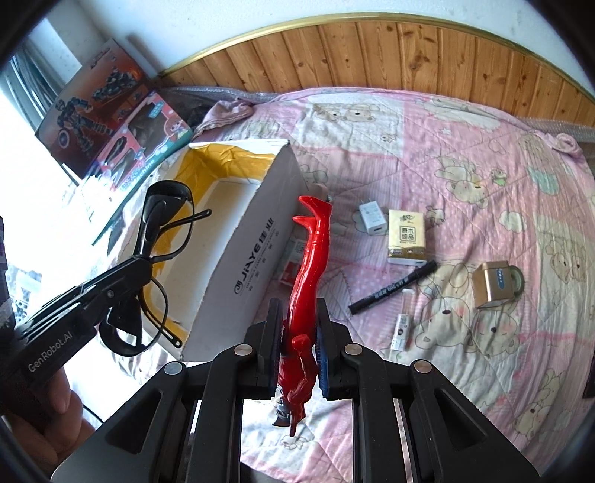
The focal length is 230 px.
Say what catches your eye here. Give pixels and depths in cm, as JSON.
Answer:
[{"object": "pink bear-print quilt", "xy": [465, 149], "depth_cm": 33.8}]

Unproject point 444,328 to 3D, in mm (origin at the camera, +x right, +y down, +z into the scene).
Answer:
(195, 107, 238)

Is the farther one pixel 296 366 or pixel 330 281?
pixel 330 281

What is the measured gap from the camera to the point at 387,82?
1.423 ft

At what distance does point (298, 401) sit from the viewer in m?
0.097

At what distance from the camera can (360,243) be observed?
0.329 meters

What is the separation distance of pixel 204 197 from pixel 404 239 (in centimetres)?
39.5

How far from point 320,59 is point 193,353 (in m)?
0.657

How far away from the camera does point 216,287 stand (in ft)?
0.773

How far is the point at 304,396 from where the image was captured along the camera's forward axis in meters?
0.098

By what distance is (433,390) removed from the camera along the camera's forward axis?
0.170 feet

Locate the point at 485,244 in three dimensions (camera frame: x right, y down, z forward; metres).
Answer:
(0.294, -0.003, 0.262)

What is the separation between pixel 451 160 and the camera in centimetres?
33.7

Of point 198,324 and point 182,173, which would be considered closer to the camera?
point 198,324

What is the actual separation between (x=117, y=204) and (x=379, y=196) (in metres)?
0.696

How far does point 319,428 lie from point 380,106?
64.2cm

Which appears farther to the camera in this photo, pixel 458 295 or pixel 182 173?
pixel 182 173

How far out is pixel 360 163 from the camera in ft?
1.286
